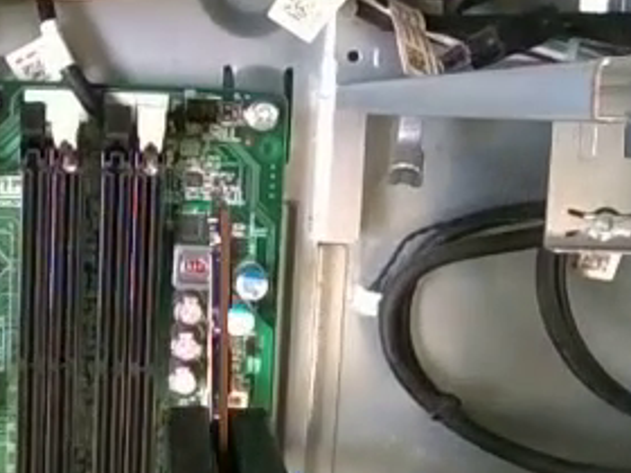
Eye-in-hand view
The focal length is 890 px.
Give me the range from the camera to pixel <260, 413>. (Unit: centimeters) No need to be exact. Don't use digits. -> seventeen centimetres
Give me the range from the camera to pixel <605, 440>. (Unit: centimeters) No need to be exact. Don't use digits. -> twenty-eight centimetres
Give me the range from the camera to pixel <64, 336>. (Unit: centimeters) No need to be exact. Don't use digits. -> twenty-two centimetres
Give me the range from the camera to pixel <629, 332>. (Unit: centimeters) No need to be exact. Don't use digits. -> twenty-seven centimetres
Give me the range from the camera to pixel <260, 280>. (Unit: centimeters) No need to be exact. Don't use digits. -> twenty-three centimetres
